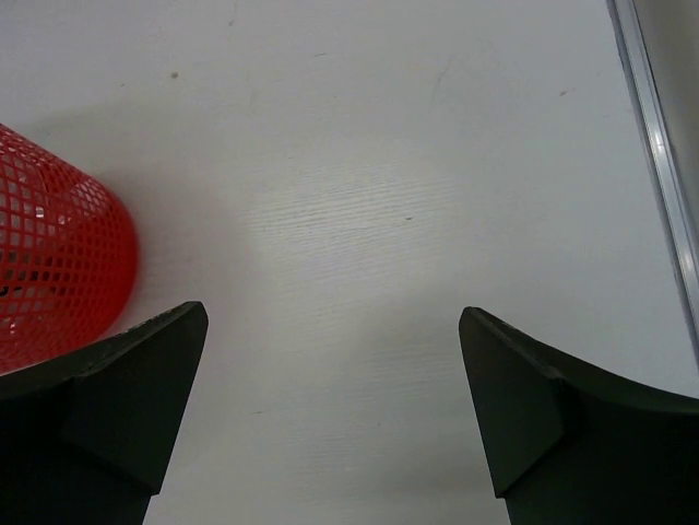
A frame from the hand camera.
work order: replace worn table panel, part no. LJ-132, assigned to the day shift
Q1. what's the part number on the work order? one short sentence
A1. the part number is LJ-132.

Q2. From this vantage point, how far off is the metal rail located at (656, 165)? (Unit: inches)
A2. Around 13.5 inches.

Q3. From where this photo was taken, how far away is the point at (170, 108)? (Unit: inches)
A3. Around 16.2 inches.

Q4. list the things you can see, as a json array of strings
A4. ["red mesh container", "white surface", "metal strip", "two dark gripper jaws"]

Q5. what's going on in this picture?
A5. a gripper's two dark jaws are open over a scuffed white surface, with a red mesh container at the left and a shiny metal strip at the right.

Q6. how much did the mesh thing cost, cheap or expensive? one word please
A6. unknown

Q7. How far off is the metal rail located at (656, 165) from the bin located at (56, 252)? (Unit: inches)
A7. Around 18.1 inches.

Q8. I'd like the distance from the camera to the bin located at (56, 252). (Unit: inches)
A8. Around 11.5 inches.

